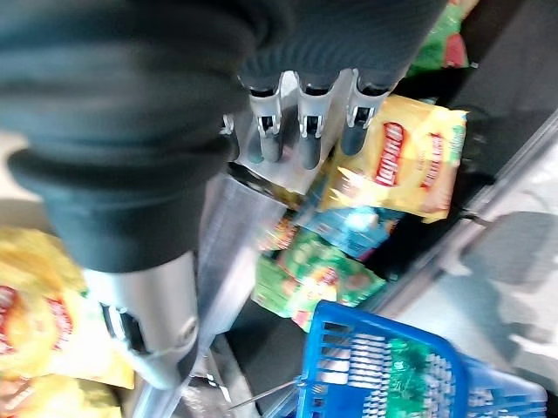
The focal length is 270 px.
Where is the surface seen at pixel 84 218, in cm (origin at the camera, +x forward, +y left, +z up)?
(6.0, 4.0, 0.1)

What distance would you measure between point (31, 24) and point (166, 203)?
0.036m

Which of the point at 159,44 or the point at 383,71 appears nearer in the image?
the point at 159,44

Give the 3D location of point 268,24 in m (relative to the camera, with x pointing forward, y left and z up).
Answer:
(0.061, 0.000, 0.043)

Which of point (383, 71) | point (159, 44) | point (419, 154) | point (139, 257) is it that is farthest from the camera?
point (419, 154)

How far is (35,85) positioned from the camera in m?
0.045

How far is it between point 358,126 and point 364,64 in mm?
86

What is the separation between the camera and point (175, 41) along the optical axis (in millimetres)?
45

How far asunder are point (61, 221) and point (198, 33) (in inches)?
1.94

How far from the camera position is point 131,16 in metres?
0.040

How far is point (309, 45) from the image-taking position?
0.074 m

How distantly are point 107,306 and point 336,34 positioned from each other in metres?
0.095

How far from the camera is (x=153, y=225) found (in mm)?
65

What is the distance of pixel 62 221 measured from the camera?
2.43 inches

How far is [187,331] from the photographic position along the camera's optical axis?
8.6cm

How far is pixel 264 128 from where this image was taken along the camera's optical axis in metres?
0.180

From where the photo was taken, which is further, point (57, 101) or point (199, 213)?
point (199, 213)

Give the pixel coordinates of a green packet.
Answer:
[410,376]
